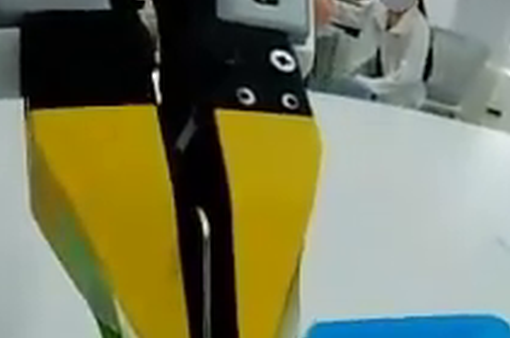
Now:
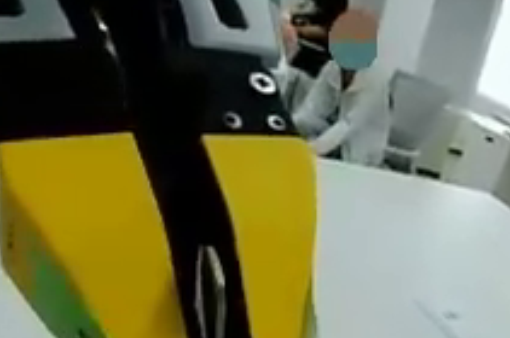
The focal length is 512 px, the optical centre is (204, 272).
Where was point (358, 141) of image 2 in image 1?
[398, 96]
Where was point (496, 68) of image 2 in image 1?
out of view
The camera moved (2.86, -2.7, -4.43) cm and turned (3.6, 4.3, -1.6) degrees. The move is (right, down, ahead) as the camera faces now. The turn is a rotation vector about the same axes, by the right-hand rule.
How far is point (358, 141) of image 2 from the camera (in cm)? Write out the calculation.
Match in image 1: (398, 96)
Lens distortion: too large to triangulate
Depth by eye ≈ 203.1 cm
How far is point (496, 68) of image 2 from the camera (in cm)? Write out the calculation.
Match in image 1: out of view, so can't triangulate
Depth by eye ≈ 437.8 cm
